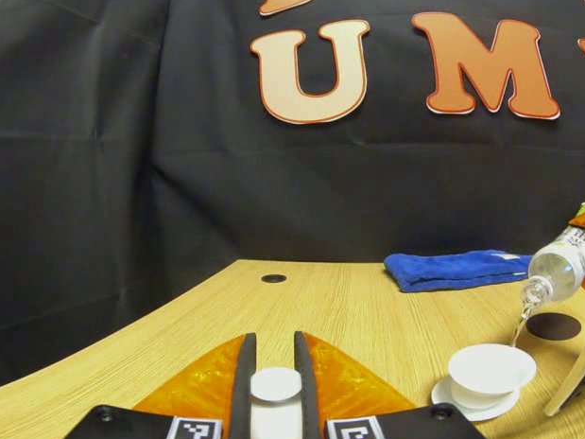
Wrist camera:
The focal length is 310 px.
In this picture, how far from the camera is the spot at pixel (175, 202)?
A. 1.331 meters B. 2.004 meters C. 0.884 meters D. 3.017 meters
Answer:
C. 0.884 meters
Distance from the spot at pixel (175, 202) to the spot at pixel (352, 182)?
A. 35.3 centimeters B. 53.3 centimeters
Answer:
B. 53.3 centimeters
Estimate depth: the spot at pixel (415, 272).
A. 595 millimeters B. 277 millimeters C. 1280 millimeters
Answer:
A. 595 millimeters
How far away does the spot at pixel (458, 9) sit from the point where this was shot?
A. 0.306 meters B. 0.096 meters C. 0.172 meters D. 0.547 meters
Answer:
D. 0.547 meters
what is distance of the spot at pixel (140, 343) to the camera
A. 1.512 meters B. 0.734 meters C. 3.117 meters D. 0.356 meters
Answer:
D. 0.356 meters
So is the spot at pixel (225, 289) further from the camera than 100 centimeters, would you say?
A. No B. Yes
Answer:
A. No
